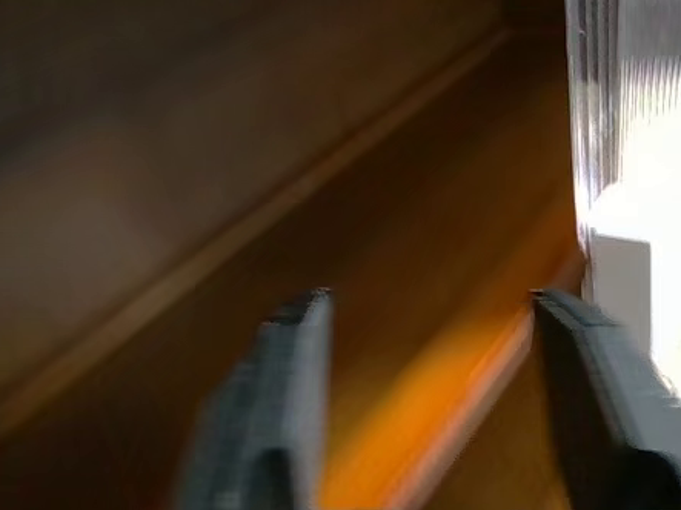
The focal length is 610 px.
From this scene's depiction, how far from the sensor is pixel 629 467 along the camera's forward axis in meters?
0.069

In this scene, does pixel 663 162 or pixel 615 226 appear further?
pixel 663 162

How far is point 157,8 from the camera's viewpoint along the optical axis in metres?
0.255

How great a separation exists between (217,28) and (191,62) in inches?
0.82

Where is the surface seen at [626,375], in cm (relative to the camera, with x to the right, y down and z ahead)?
(3.9, 1.6, 7.8)

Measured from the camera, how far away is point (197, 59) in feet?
0.901

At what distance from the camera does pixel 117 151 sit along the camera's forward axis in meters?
0.256

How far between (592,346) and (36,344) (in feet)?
0.743

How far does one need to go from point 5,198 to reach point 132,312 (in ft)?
0.227

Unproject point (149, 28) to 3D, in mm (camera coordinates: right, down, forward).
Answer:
(-77, -92, 254)

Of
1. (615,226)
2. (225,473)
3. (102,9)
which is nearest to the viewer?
(225,473)

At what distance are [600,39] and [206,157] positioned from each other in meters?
0.179

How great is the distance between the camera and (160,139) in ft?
0.882

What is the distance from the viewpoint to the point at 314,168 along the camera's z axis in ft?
1.112

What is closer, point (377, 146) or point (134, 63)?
point (134, 63)

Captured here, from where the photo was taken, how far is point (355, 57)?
35.2 centimetres

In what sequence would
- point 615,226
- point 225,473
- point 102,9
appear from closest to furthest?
point 225,473 → point 615,226 → point 102,9

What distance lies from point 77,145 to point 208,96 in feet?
0.213

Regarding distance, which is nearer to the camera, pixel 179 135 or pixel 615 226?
pixel 615 226

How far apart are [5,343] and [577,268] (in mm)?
213

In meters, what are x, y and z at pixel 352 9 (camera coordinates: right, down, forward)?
(0.007, -0.137, 0.343)

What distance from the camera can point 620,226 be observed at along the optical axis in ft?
0.610

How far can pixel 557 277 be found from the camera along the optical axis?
19.7 centimetres
